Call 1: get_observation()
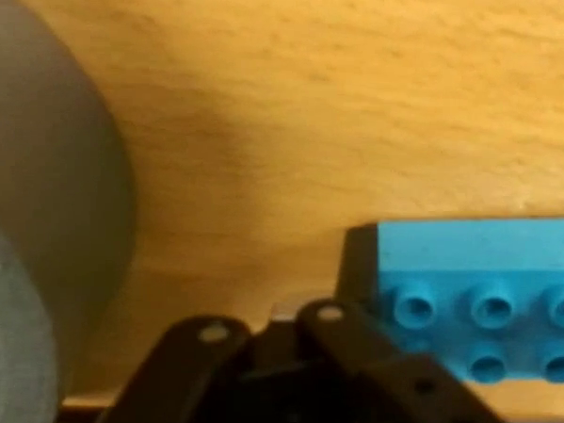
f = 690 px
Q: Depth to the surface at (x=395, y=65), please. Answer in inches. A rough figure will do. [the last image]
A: Approx. 5 in.
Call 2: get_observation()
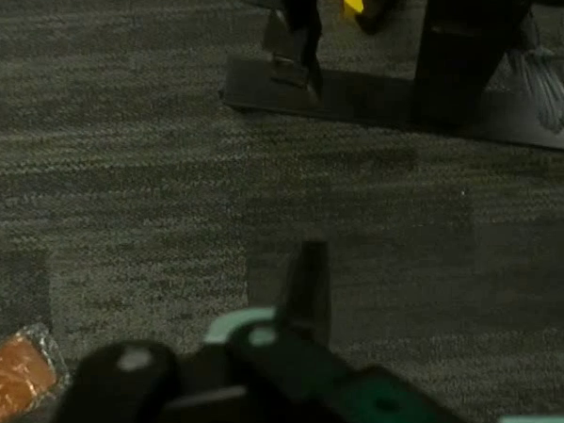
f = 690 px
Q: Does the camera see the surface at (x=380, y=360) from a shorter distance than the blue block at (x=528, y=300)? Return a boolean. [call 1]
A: True
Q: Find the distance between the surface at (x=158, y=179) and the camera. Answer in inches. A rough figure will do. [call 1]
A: Approx. 6 in.
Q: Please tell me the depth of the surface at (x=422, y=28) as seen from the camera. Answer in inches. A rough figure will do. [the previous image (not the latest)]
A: Approx. 5 in.
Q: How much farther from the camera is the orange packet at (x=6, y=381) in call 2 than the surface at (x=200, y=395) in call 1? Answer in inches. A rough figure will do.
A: 46 in.
